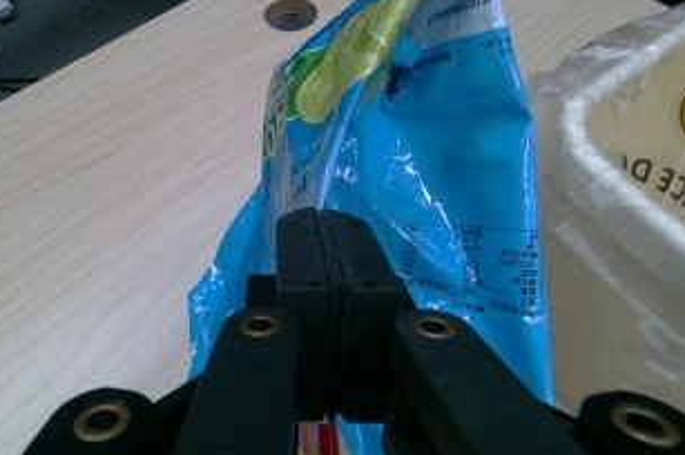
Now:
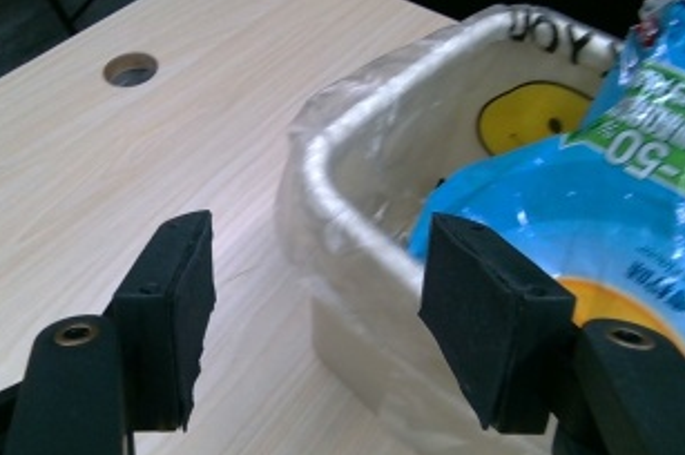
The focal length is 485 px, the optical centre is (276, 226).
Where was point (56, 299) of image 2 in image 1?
hidden
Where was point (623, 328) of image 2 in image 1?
on the gripper
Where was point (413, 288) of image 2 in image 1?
[681, 247]
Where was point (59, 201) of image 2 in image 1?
[228, 135]
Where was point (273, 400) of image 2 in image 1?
hidden
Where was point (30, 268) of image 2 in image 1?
[204, 193]
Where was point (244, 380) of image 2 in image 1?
hidden
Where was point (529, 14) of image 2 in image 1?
out of view
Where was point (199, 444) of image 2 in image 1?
hidden
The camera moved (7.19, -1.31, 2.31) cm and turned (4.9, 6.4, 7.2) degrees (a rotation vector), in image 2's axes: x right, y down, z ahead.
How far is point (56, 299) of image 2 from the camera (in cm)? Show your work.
Match in image 1: hidden, so can't triangulate
Depth by eye ≈ 30.4 cm
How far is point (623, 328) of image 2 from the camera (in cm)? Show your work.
Match in image 1: it moves with the camera, so can't triangulate
Depth by eye ≈ 7.0 cm
